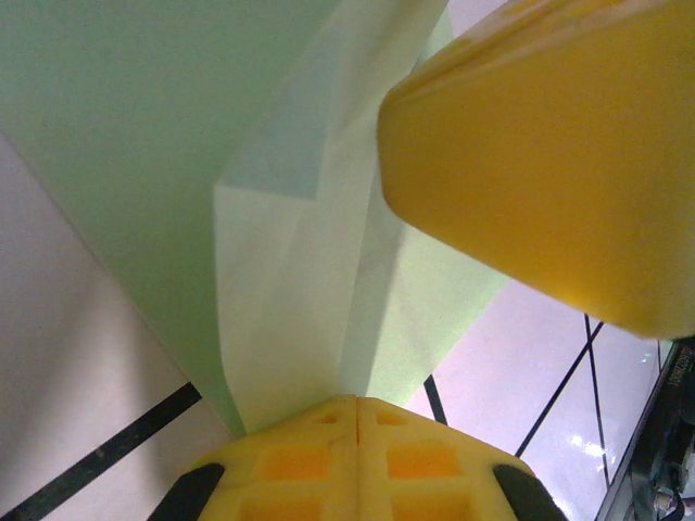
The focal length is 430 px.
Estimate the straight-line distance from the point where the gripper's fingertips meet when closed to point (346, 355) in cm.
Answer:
1.4

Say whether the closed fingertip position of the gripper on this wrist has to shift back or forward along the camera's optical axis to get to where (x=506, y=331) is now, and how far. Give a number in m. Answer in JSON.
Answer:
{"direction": "forward", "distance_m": 0.048}

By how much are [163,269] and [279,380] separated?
0.103 feet

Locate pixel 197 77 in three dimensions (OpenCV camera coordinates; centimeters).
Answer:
(-2.4, -3.0, 6.8)

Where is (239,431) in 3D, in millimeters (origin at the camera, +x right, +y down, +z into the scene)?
(-20, 31, 79)

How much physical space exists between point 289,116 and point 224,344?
0.142ft

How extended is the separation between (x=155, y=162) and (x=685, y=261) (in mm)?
67

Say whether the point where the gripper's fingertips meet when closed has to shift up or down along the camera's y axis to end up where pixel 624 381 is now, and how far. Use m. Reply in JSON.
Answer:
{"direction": "down", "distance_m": 0.031}

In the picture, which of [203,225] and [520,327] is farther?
[520,327]

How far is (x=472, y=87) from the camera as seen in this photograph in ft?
0.148

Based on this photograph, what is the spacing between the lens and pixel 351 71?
0.089 metres

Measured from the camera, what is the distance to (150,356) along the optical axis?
67 mm

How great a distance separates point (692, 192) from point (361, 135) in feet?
0.215

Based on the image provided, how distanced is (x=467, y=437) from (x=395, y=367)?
35mm

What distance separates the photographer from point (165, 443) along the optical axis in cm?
7.0

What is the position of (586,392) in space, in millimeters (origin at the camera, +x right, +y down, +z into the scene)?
(111, 60, 196)

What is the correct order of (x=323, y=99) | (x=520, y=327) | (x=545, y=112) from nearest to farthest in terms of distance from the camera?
1. (x=545, y=112)
2. (x=323, y=99)
3. (x=520, y=327)

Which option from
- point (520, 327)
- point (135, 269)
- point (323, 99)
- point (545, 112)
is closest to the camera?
point (545, 112)

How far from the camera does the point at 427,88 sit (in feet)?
0.165

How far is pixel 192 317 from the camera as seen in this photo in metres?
0.071

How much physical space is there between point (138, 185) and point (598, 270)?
6.2 cm

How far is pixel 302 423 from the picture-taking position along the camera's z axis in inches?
3.06

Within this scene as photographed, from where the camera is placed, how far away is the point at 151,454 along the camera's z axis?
0.225 feet

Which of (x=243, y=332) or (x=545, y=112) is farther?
(x=243, y=332)

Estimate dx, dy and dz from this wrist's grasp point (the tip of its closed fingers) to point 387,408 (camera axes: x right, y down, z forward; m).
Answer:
(0.007, -0.006, -0.010)

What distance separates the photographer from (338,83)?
0.285 feet

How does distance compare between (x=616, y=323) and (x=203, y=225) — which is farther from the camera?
(x=203, y=225)
